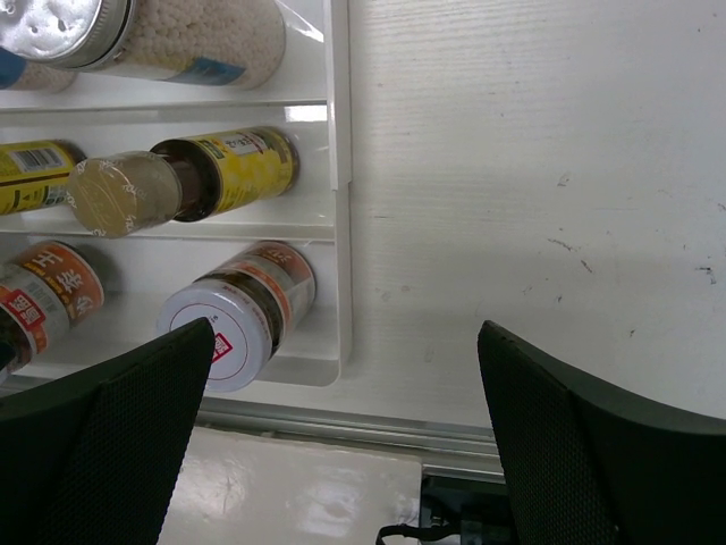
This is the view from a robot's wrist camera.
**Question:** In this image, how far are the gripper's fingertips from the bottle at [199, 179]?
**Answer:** 9.2 centimetres.

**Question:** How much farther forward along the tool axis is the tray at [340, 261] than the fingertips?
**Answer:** 10.5 centimetres.

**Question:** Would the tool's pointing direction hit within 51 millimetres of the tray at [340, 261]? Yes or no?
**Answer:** No.

